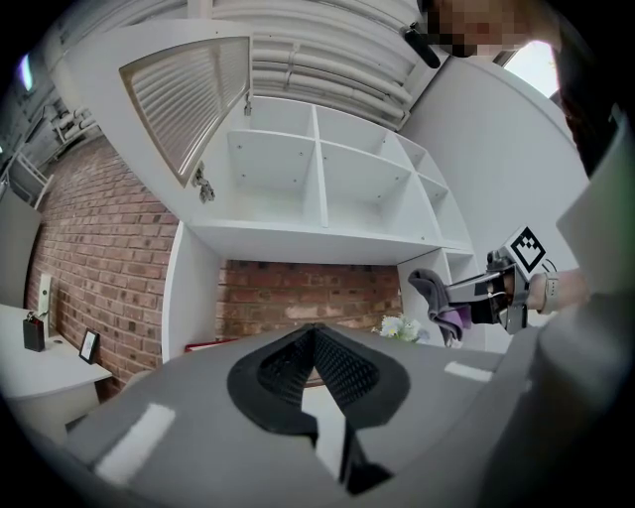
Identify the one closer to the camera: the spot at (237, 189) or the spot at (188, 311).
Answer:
The spot at (188, 311)
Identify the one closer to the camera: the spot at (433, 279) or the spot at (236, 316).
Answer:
The spot at (433, 279)
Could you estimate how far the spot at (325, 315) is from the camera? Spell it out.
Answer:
Five hundred fifty millimetres
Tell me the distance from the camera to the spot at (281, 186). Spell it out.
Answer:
Five hundred eighty millimetres
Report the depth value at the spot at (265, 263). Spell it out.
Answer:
Five hundred forty-nine millimetres
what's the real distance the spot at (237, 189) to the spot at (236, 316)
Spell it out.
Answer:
Four hundred eighty millimetres
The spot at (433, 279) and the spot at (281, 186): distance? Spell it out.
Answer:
Five hundred ninety-three millimetres
